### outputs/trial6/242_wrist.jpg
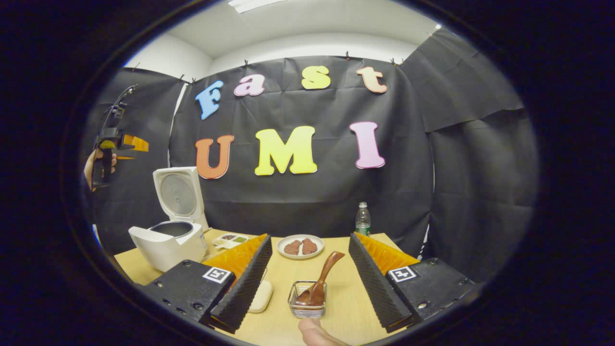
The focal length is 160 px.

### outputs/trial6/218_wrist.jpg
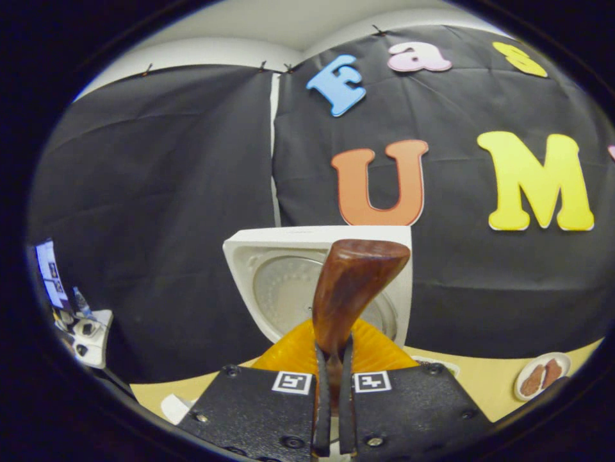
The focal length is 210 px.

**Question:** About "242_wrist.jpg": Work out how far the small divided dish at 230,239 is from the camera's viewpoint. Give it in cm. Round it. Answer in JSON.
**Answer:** {"estimate_cm": 64}

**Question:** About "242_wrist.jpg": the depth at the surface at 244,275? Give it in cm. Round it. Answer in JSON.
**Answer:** {"estimate_cm": 7}

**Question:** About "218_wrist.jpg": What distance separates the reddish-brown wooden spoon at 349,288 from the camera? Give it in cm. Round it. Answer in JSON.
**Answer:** {"estimate_cm": 8}

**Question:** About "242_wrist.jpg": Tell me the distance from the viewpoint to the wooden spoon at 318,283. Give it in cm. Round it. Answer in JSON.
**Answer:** {"estimate_cm": 24}

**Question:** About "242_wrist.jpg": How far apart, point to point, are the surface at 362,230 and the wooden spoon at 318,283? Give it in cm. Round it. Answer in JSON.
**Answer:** {"estimate_cm": 35}

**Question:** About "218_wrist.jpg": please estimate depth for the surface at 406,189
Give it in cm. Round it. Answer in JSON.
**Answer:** {"estimate_cm": 49}

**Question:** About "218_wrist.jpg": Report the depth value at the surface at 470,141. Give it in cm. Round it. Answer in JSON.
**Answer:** {"estimate_cm": 35}

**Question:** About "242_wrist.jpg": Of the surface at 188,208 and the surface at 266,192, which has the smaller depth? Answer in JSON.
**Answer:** {"estimate": "surface at 188,208"}

